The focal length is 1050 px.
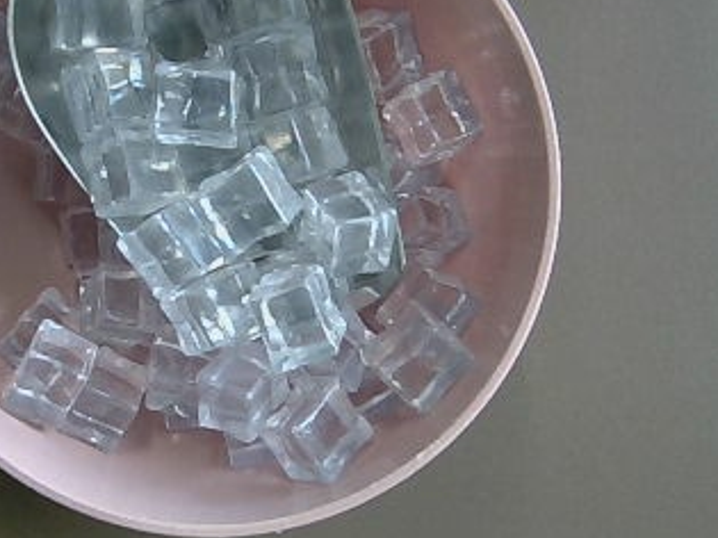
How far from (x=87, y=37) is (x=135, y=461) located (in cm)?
13.3

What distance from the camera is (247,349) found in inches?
12.23

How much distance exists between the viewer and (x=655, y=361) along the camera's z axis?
1.331 feet

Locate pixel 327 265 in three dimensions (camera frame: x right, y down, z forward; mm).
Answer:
(-9, -1, 310)

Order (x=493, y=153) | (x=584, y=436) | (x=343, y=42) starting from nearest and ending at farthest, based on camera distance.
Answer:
(x=343, y=42)
(x=493, y=153)
(x=584, y=436)

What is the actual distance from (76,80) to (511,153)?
0.134 m

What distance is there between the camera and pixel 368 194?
1.013ft

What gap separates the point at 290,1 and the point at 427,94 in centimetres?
6.3

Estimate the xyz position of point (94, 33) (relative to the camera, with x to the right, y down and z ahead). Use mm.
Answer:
(-78, -70, 307)

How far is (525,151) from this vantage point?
1.059ft

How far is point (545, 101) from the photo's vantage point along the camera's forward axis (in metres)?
0.306

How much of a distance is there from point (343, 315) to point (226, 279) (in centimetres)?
3.7

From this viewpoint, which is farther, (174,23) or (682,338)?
(682,338)

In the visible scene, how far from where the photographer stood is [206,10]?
0.310m

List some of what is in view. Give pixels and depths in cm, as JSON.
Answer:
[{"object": "pink ice bowl", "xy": [204, 183], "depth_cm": 30.6}]

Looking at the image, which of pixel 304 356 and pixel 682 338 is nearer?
pixel 304 356

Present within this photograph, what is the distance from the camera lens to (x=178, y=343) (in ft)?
1.076

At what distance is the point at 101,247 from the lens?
35.4cm
